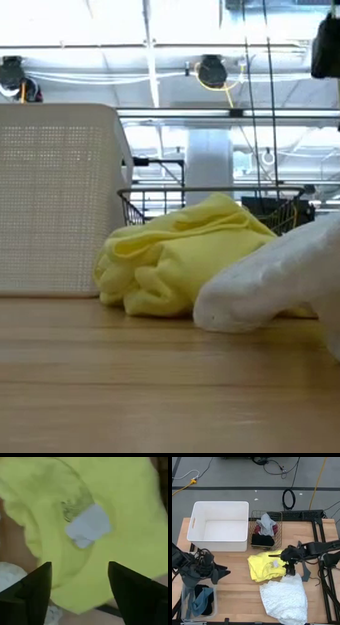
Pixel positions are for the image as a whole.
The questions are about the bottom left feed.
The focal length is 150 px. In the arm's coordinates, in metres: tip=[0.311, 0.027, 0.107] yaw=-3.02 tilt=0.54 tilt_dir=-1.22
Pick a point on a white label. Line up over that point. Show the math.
White label: at (87, 527)
Going straight down, the gripper lands at: (82, 567)
Gap right in the image ≈ 0.006 m
Gap up in the image ≈ 0.044 m
Image right, in the arm's axes = (cos(yaw), sin(yaw)) = (cos(-3.02), sin(-3.02)) = (-0.993, -0.121)
Image up, in the arm's axes = (-sin(yaw), cos(yaw)) = (0.121, -0.993)
Move = gap right · image right + gap up · image up = 0.006 · (-0.993, -0.121) + 0.044 · (0.121, -0.993) = (-0.001, -0.044) m
Target = tip + move = (0.311, 0.027) + (-0.001, -0.044) = (0.310, -0.017) m
Distance to move = √((-0.001)² + (-0.044)²) = 0.044 m
Lined up before moving (within 0.02 m)? 0.044 ≥ 0.02, so no
